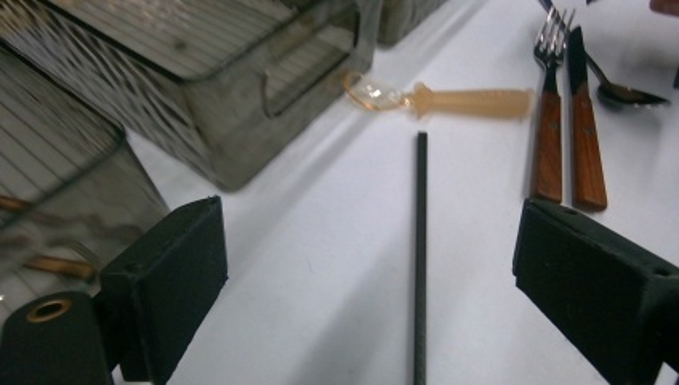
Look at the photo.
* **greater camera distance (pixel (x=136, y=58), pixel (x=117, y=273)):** pixel (x=136, y=58)
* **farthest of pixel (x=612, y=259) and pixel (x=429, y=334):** pixel (x=429, y=334)
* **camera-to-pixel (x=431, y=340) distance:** 15.7 cm
